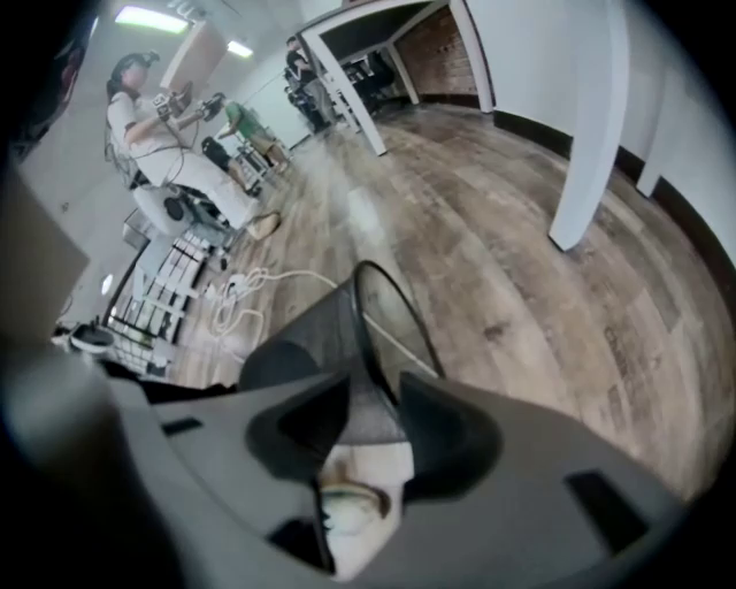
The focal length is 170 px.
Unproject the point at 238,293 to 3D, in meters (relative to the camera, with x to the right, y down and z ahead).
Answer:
(-0.718, 0.026, 0.784)

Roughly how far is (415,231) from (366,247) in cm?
15.0

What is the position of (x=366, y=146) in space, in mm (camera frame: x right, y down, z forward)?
(-46, -1025, 1029)

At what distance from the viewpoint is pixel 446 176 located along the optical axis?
49.2 cm

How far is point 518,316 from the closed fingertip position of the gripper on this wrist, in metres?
0.30

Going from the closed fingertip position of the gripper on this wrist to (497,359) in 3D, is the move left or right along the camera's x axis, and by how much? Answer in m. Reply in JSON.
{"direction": "right", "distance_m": 0.214}

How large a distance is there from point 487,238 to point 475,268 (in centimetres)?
8.5

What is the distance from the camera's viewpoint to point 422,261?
0.39 meters

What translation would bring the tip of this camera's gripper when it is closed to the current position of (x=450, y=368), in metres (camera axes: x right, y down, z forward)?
(0.141, 0.085, 0.160)

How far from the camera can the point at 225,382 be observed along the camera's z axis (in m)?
0.54

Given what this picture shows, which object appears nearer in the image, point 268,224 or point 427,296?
point 427,296

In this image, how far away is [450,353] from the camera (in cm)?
27.9

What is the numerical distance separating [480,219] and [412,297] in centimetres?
26.2

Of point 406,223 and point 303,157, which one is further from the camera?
point 303,157

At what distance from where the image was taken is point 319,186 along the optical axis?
38.93 inches

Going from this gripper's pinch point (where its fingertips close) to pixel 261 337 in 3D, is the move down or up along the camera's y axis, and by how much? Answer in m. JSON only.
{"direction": "down", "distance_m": 0.122}

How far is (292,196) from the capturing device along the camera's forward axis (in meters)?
1.19

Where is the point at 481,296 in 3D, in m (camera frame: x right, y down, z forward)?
(0.207, 0.014, 0.296)

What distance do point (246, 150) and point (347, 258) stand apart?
611.0cm

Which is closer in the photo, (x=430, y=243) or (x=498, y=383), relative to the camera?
(x=498, y=383)

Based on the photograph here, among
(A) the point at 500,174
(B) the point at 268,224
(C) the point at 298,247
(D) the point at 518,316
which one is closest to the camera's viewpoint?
(D) the point at 518,316

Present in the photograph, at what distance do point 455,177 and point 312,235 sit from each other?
590mm

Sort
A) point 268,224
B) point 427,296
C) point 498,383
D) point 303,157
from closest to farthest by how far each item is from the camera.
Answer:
point 498,383
point 427,296
point 268,224
point 303,157

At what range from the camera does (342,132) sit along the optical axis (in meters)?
1.90

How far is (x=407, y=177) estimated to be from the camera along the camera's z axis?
0.59 meters

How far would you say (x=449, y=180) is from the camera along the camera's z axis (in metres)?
0.48

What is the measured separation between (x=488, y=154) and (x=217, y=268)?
2254mm
